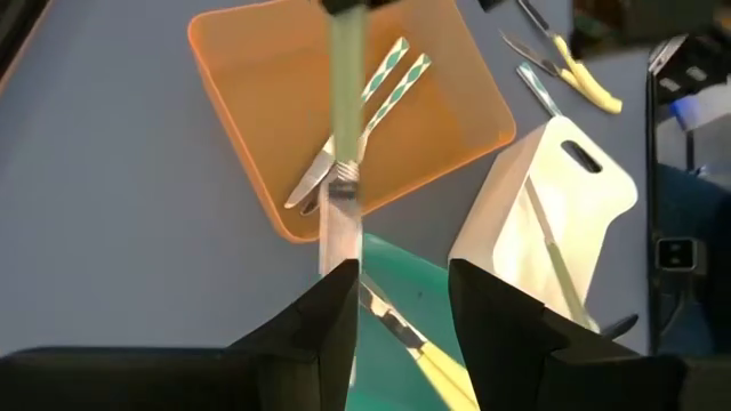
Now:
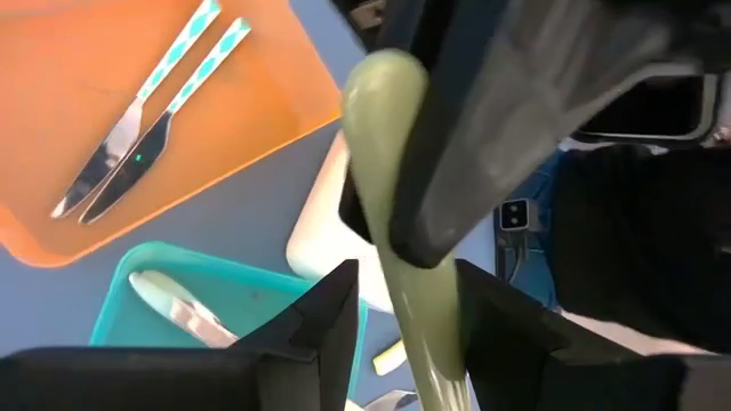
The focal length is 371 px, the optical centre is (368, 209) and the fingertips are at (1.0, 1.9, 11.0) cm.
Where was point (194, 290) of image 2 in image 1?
[379, 282]
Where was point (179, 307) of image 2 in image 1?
[369, 294]
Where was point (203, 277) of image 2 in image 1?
[388, 272]
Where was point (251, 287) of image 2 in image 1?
[420, 286]
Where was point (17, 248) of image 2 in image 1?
[277, 225]
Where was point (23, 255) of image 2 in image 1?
[281, 230]
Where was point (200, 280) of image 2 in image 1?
[385, 273]
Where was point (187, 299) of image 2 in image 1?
[375, 289]
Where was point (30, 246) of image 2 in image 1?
[279, 226]
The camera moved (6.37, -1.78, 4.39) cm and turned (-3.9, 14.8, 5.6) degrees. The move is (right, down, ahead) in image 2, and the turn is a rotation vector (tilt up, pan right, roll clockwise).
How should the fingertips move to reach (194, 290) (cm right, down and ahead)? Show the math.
In image 1: (379, 282)
Lens distortion: small
Corrected for the turn = (379, 282) rotated by (3.9, -14.8, -5.6) degrees = (288, 261)
Shift in x = 288 - 194 = 94 px
Pixels from centre = 288 - 368 = -80 px
Depth = (focal length × move right - pixels from centre × move ahead) / shift = (371 × 6.37 - (-80) × 4.39) / 94 = (2363.27 - (-351.2)) / 94 = 2714.47 / 94 = 28.9 cm
Right of the camera = (x - centre x) × depth / focal length = (194 - 368) × 28.9 / 371 = -13.6 cm
Down from the camera = (y - centre y) × depth / focal length = (290 - 209) × 28.9 / 371 = 6.3 cm
From the fingertips = (right, down, depth) - fingertips = (-13.6, 6.3, 28.9) - (1.0, 1.9, 11.0) = (-14.6, 4.4, 17.9) cm
Between the fingers? no
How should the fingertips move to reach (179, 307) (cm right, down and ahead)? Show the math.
In image 1: (369, 294)
Lens distortion: small
Corrected for the turn = (369, 294) rotated by (3.9, -14.8, -5.6) degrees = (279, 274)
Shift in x = 279 - 179 = 100 px
Pixels from centre = 279 - 368 = -89 px
Depth = (focal length × move right - pixels from centre × move ahead) / shift = (371 × 6.37 - (-89) × 4.39) / 100 = (2363.27 - (-390.71)) / 100 = 2753.98 / 100 = 27.5 cm
Right of the camera ≈ -14.2 cm
Down from the camera ≈ 7.4 cm
From the fingertips = (right, down, depth) - fingertips = (-14.2, 7.4, 27.5) - (1.0, 1.9, 11.0) = (-15.2, 5.5, 16.5) cm
Between the fingers? no
